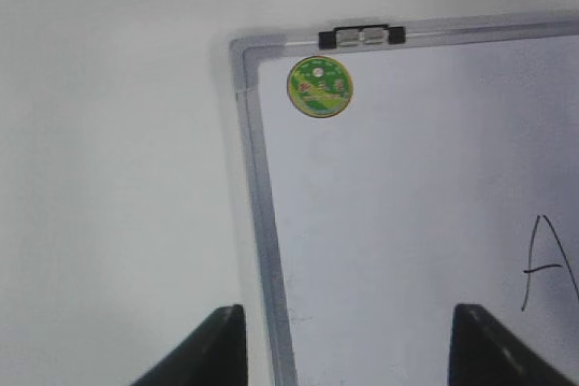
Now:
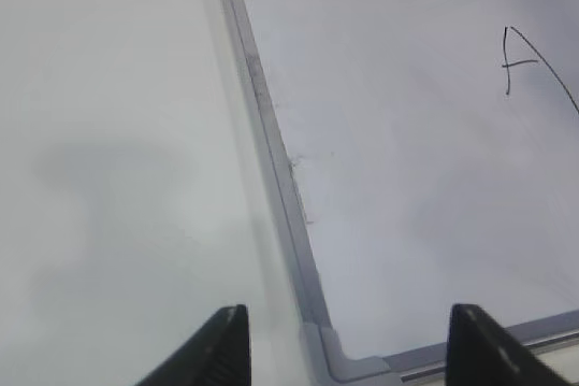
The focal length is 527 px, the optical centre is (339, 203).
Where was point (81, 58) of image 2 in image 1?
[90, 240]
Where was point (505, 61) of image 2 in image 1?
[528, 265]
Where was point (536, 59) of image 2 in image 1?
[560, 263]
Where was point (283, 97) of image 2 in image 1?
[299, 307]
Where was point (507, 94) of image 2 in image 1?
[522, 309]
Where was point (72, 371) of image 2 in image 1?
out of view
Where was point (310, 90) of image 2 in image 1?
[328, 299]
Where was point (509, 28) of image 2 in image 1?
[542, 218]
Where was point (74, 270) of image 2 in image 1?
out of view
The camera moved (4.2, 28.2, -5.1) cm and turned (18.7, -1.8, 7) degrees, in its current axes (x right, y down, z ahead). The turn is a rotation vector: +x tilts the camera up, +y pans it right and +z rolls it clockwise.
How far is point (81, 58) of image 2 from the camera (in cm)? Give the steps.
Same point in image 1: (90, 240)
Lens distortion: small
With the camera's turn undone = (90, 240) rotated by (-18.7, 1.8, -7) degrees = (106, 454)
Parallax in y = 454 − 58 = 396 px
Pixels from centre = 454 − 203 = 251 px
Depth = (focal length × move down − pixels from centre × move ahead) / parallax = (527 × 28.2 − 251 × (-5.1)) / 396 = (14861.4 − (-1280.1)) / 396 = 16141.5 / 396 = 40.8 cm
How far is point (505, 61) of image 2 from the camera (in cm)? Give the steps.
Same point in image 1: (528, 265)
Lens distortion: small
With the camera's turn undone = (528, 265) rotated by (-18.7, 1.8, -7) degrees = (583, 426)
Parallax in y = 426 − 61 = 365 px
Pixels from centre = 426 − 203 = 223 px
Depth = (focal length × move down − pixels from centre × move ahead) / parallax = (527 × 28.2 − 223 × (-5.1)) / 365 = (14861.4 − (-1137.3)) / 365 = 15998.7 / 365 = 43.8 cm
